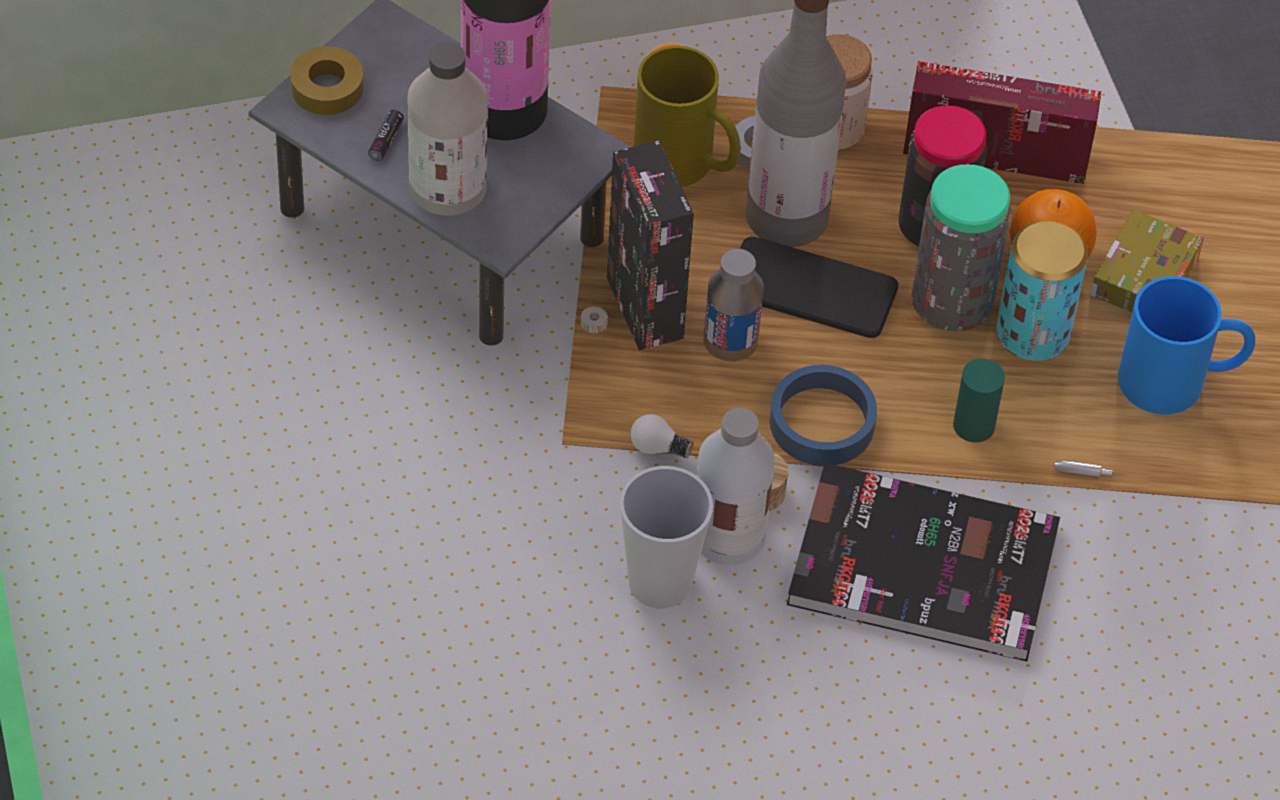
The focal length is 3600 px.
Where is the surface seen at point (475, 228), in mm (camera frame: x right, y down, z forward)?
(-141, -147, 3087)

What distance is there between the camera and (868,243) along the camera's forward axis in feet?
10.697

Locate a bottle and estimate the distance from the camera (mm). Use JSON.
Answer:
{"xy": [733, 307], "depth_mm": 3113}

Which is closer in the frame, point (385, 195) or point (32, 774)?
point (32, 774)

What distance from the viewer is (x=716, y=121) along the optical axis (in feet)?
10.962

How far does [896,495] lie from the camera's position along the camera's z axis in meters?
3.075

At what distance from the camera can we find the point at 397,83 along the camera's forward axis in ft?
10.444

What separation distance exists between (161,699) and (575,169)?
588 mm

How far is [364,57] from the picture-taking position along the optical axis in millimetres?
3200

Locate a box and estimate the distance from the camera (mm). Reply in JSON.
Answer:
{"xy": [1144, 258], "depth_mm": 3227}

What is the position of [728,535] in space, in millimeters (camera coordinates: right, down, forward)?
(74, 113, 3010)

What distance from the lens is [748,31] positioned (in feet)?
11.198

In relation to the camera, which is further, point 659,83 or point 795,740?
point 659,83

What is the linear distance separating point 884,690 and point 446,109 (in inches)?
23.76

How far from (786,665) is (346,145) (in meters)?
0.600

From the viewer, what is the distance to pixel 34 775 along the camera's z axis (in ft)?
8.614

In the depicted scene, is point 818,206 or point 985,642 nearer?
point 985,642

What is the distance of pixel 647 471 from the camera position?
2.960 m

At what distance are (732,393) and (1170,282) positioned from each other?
1.287 feet
